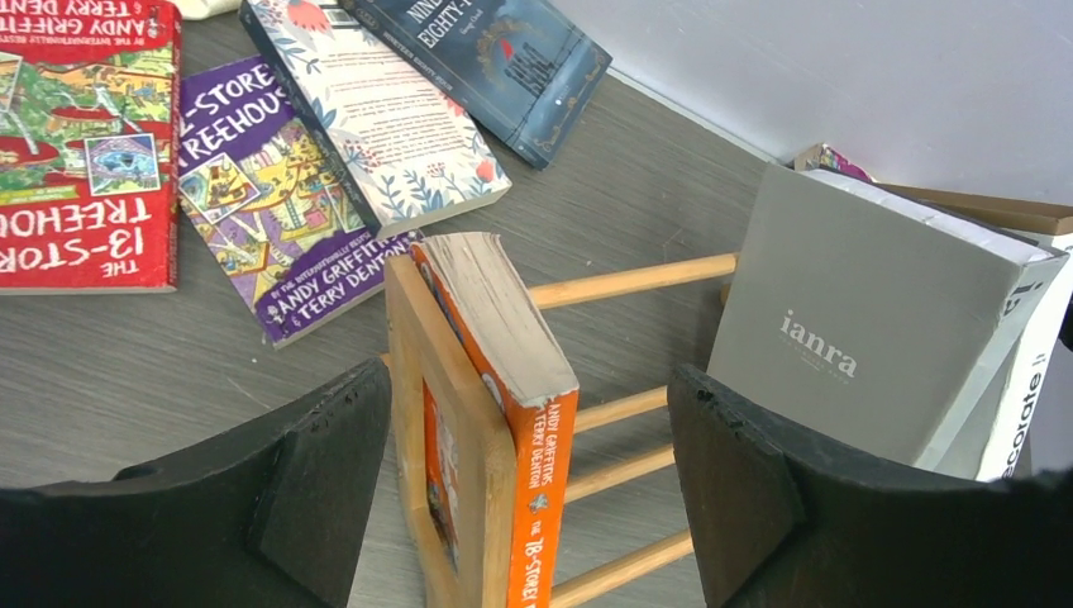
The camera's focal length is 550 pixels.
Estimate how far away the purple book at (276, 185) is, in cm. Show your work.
Actual span ≈ 19.8 cm
Edges: (202, 72), (354, 303)
Span in the image = √((354 - 202)² + (303 - 72)²) = 277 px
Distance = focal length · actual span / span in the image = 550 · 19.8 / 277 = 39.3 cm
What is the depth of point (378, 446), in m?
0.138
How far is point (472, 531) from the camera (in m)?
0.209
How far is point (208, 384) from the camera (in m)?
0.362
